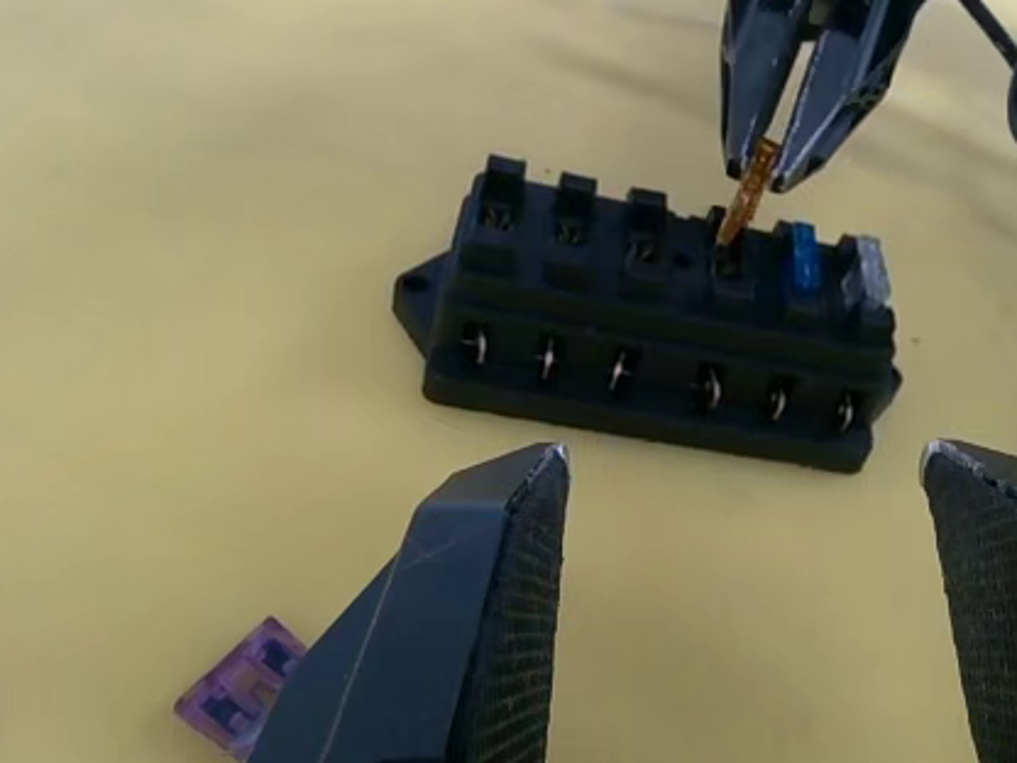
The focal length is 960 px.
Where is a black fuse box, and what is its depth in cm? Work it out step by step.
Pixel: (583, 309)
Edge pixels: (416, 268), (898, 374)
Size in the image = √((898 - 416)² + (374 - 268)²) = 494 px
Actual size ≈ 10.7 cm
Depth = focal length · actual size / size in the image = 960 · 10.7 / 494 = 20.8 cm
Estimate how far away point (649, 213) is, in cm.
20.3
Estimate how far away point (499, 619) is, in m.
0.07
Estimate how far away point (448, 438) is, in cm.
19.5
